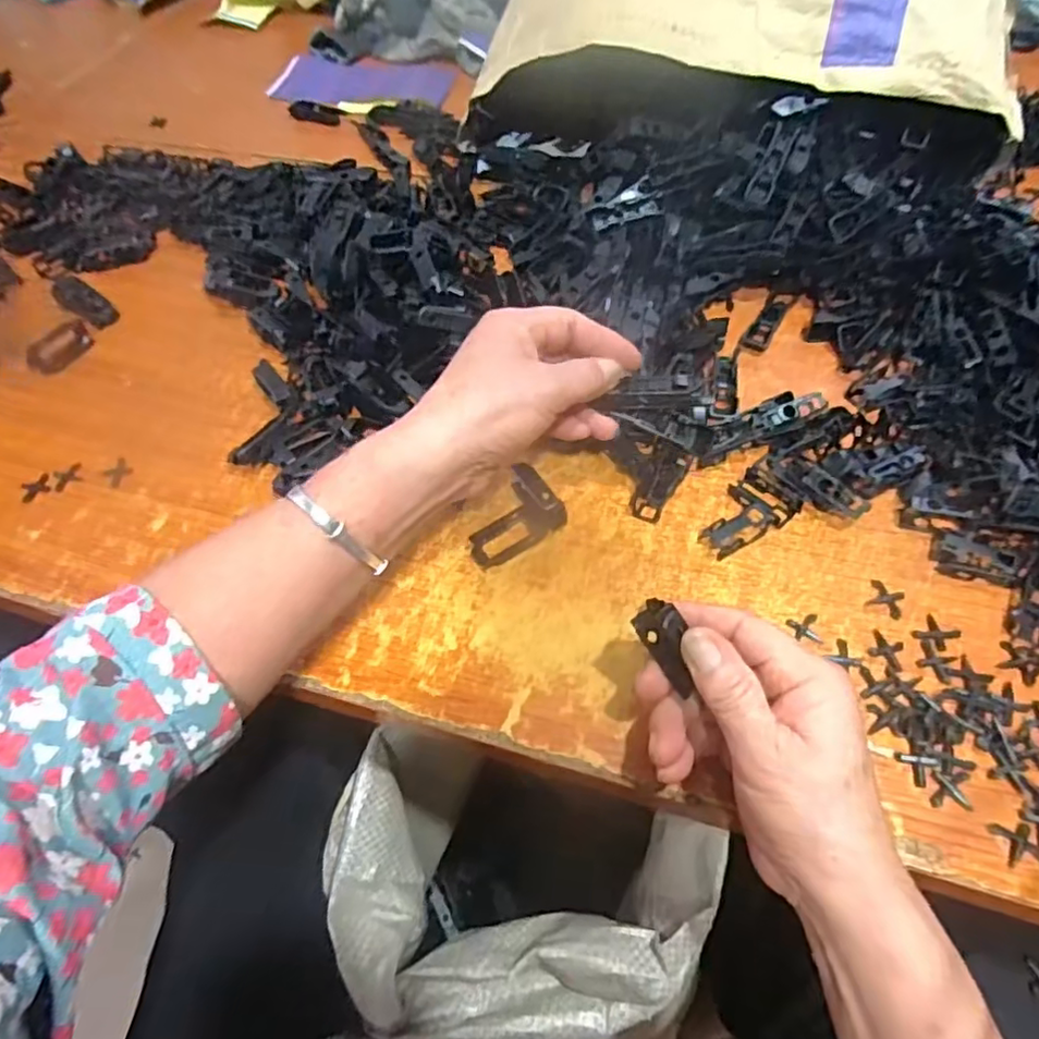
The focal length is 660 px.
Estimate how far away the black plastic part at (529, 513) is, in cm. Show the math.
Edges: (470, 555), (551, 488)
Physical span ~ 6.4 cm
Span in the image = sqrt((551 - 470)**2 + (555 - 488)**2) = 105 px
Depth = focal length * physical span / span in the image = 660 * 6.4 / 105 = 40.2 cm
